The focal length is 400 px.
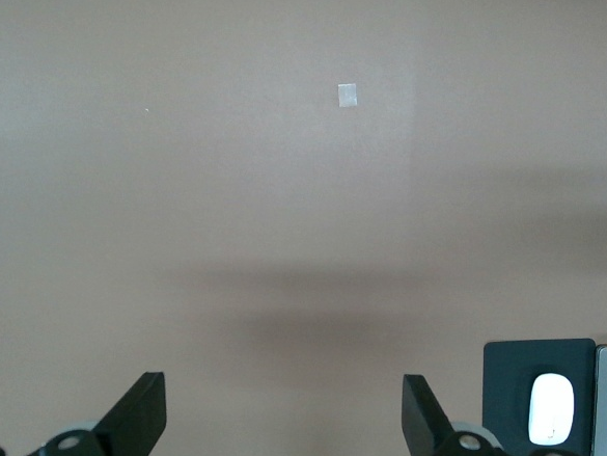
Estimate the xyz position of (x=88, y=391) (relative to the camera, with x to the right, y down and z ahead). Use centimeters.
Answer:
(-33.4, 25.4, 62.4)

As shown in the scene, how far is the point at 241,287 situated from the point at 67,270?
0.857 feet

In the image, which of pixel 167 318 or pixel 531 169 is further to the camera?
pixel 167 318

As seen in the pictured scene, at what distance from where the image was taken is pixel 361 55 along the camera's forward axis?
0.541 metres

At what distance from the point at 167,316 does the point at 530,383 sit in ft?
1.810

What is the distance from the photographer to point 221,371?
0.609 metres

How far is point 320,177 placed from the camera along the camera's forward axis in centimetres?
56.5

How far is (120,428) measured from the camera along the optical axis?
11.6cm

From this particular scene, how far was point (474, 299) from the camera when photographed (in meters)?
0.577

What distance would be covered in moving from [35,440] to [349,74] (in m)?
0.738

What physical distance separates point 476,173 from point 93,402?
670mm

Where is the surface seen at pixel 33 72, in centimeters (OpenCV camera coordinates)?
(-37.7, -21.8, 56.6)

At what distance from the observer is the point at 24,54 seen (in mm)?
563

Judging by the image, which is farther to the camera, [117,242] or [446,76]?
[117,242]

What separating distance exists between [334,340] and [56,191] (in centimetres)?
46.0

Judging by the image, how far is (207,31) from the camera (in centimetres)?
54.7

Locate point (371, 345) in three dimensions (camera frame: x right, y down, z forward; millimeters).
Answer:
(102, 174, 593)

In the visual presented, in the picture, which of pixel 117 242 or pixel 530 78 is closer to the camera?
pixel 530 78

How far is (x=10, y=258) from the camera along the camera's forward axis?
1.977 ft

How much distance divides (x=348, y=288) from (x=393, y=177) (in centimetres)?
17.1

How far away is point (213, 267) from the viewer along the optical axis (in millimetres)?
589
